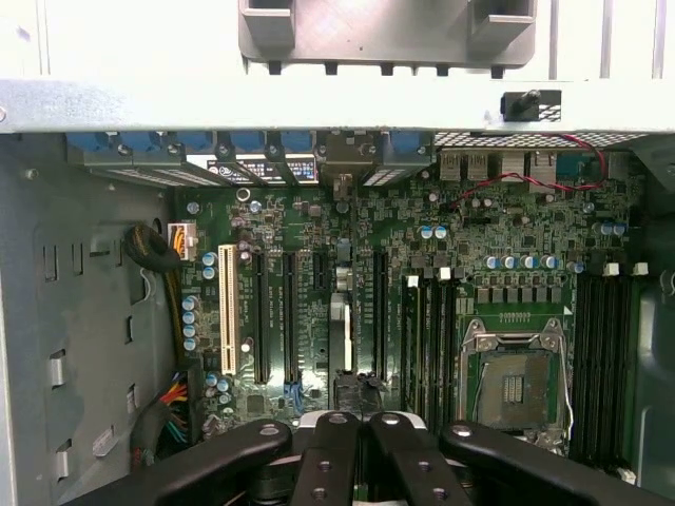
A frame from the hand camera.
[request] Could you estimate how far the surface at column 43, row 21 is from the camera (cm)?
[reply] 28.5cm
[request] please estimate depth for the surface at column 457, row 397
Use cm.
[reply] 29.2cm
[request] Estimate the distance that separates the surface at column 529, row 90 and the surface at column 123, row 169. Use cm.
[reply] 16.0cm
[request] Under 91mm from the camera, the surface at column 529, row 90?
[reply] no
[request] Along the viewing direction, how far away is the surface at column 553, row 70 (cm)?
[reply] 29.8cm
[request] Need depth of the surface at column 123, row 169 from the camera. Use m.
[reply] 0.177m
